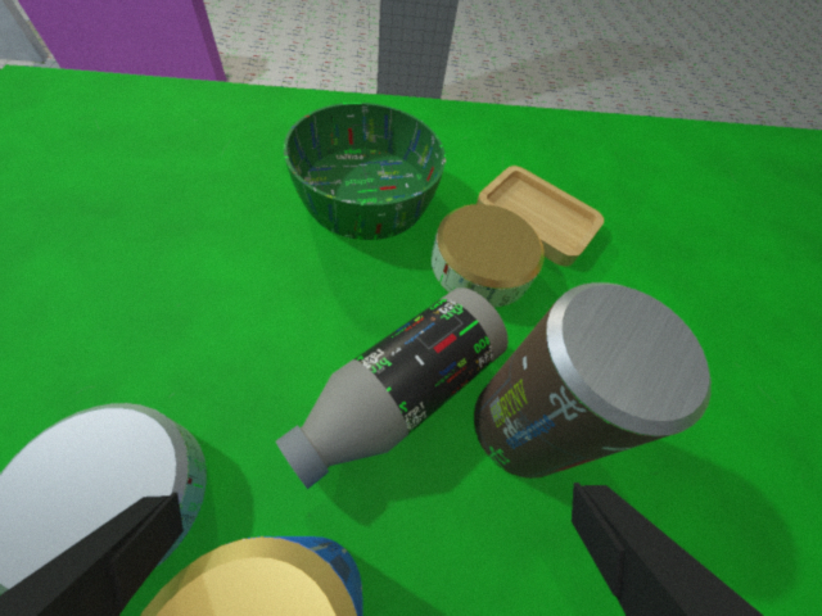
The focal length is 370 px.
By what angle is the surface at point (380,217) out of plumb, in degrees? 7
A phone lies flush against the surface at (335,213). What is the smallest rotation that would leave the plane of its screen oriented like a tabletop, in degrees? 82
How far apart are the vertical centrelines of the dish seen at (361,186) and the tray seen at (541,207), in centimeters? 16.2
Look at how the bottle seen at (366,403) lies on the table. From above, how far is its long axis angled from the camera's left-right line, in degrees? 41
